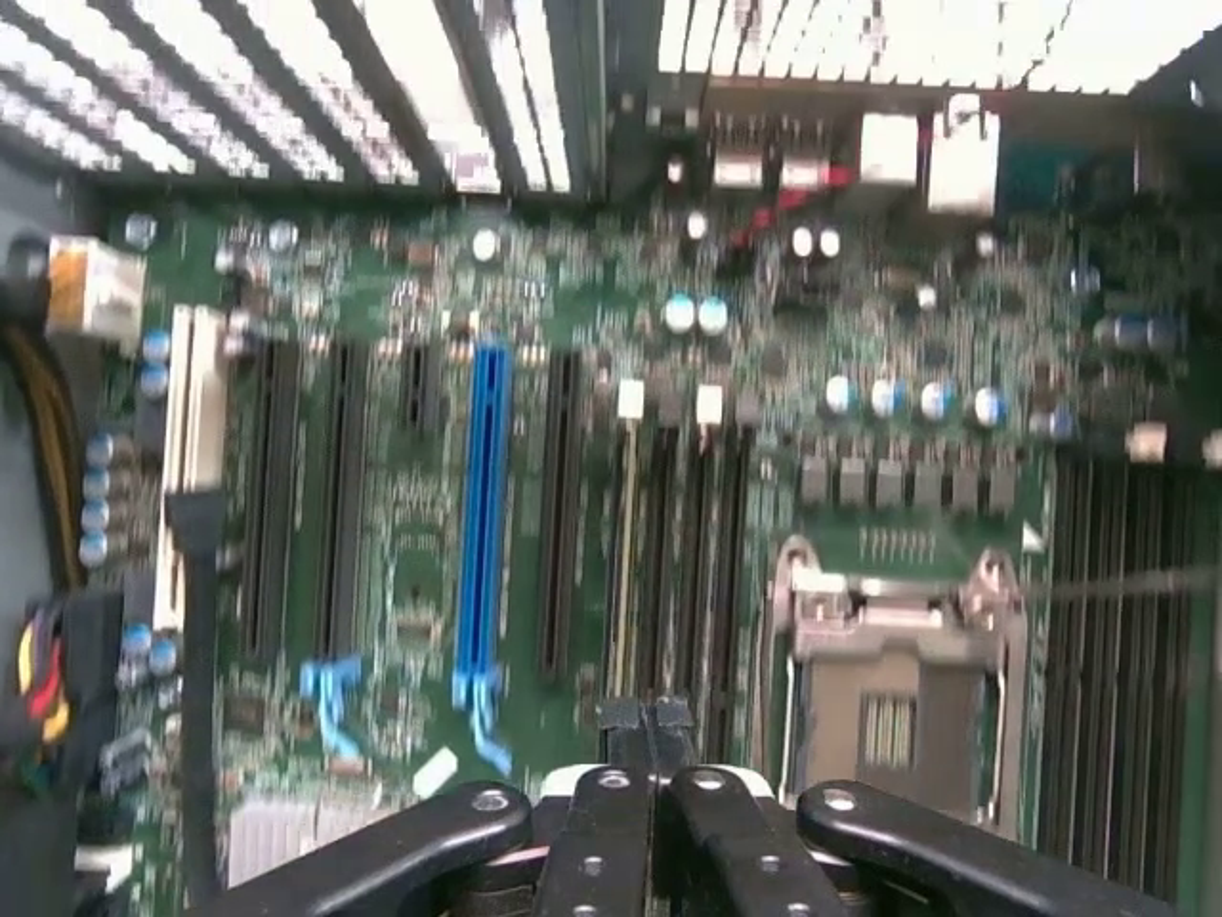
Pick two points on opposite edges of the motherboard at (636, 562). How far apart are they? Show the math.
Physical size: about 27.0 cm
Edges: (88, 560), (1052, 564)
Size in the image = sqrt((1052 - 88)^2 + (564 - 560)^2) = 964 px
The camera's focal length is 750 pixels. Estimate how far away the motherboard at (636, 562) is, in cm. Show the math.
Distance = focal length * physical size / size in the image = 750 * 27.0 / 964 = 21.0 cm
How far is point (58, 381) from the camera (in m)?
0.198
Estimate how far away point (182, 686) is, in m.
0.203
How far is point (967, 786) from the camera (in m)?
0.208
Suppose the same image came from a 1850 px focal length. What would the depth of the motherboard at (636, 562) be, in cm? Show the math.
Distance = focal length * physical size / size in the image = 1850 * 27.0 / 964 = 51.8 cm
